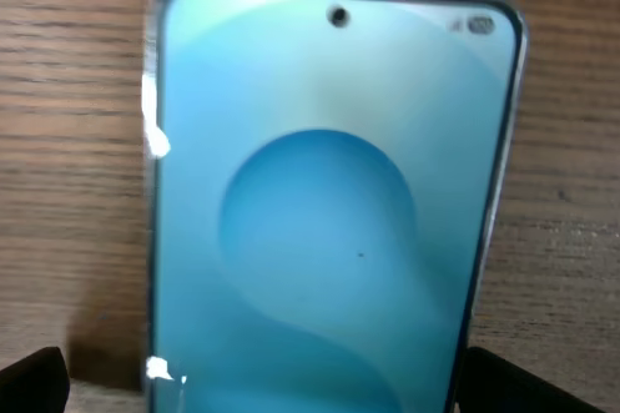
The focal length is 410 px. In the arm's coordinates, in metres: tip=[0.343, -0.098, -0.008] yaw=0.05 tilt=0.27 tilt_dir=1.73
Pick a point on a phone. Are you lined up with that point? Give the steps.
Phone: pixel (336, 101)
Spot straight below the gripper: (263, 368)
Offset right in the picture ≈ 0.014 m
Offset up in the picture ≈ 0.059 m
Picture right, in the arm's axes = (cos(yaw), sin(yaw)) = (cos(0.05), sin(0.05)) = (0.999, 0.050)
Picture up, in the arm's axes = (-sin(yaw), cos(yaw)) = (-0.050, 0.999)
Move = offset right * picture right + offset up * picture up = 0.014 * (0.999, 0.050) + 0.059 * (-0.050, 0.999) = (0.011, 0.060) m
Target = tip + move = (0.343, -0.098) + (0.011, 0.060) = (0.354, -0.038) m
Length of the move = sqrt(0.011^2 + 0.060^2) = 0.061 m
Lined up (within 0.02 m)? 0.061 >= 0.02, so no
